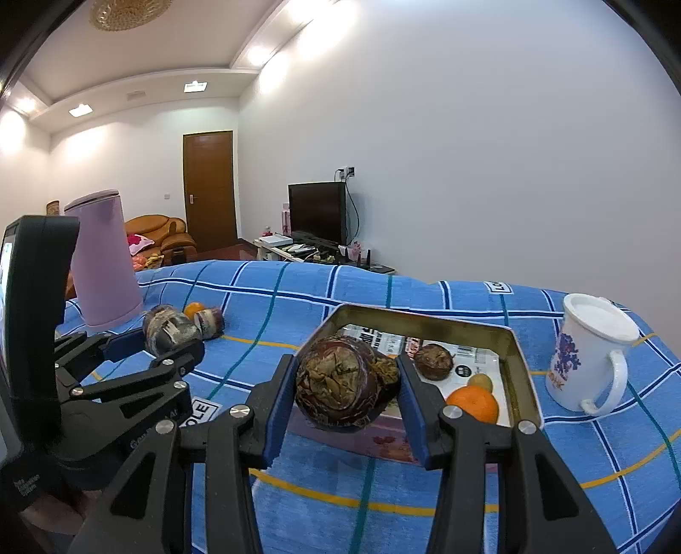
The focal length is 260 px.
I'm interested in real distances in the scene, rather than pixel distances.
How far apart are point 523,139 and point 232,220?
4306 mm

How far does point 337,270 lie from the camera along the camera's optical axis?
1.211 feet

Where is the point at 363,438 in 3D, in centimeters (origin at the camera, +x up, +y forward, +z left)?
(-10.1, 16.4, -1.4)

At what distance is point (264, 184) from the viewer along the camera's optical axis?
2973 millimetres

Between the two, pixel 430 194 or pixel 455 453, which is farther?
pixel 430 194

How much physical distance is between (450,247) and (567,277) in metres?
0.642

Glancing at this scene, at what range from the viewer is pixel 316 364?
0.338ft

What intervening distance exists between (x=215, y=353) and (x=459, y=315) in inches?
11.84

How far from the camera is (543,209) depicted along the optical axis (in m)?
0.834

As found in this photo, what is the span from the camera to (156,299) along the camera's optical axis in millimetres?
397

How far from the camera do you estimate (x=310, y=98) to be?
73.74 inches

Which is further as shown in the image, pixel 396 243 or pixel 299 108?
pixel 299 108

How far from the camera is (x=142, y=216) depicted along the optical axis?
2.958 m

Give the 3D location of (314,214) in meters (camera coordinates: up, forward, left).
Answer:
(0.620, 1.978, 0.229)

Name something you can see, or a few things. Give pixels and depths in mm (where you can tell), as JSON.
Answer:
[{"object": "pink tin", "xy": [526, 375], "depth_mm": 177}, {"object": "small greenish fruit", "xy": [481, 382]}, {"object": "white mug", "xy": [590, 358]}, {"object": "dark wrinkled fruit", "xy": [434, 362], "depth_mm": 241}]

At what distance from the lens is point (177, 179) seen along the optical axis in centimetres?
330.1

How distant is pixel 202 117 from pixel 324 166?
3.133 meters

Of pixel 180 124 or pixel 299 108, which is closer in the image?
pixel 299 108
